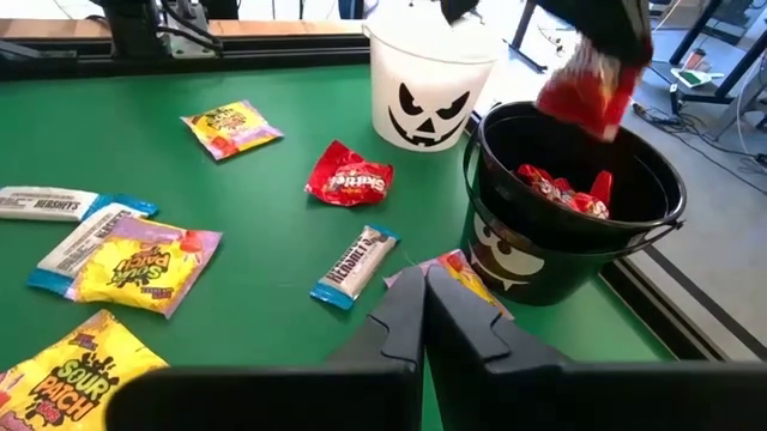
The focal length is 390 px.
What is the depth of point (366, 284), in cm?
31.2
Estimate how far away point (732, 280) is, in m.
1.637
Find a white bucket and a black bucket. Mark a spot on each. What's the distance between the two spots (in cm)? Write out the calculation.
White bucket: pixel (429, 73), depth ≈ 37.7 cm
Black bucket: pixel (536, 271), depth ≈ 28.4 cm
Gap in the image plane ≈ 19.1 cm
Depth gap = 37.7 - 28.4 = 9.3 cm
Straight-line distance = √(gap in the image plane² + depth gap²) = √(19.1² + 9.3²) = 21.2 cm
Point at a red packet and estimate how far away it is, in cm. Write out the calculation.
Pixel: (350, 181)
Edge pixels: (317, 164), (385, 196)
Size in the image = √((385 - 317)² + (196 - 164)²) = 75 px
Real size ≈ 7.7 cm
Depth = focal length · real size / size in the image = 390 · 7.7 / 75 = 40.0 cm
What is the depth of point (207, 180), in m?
0.370
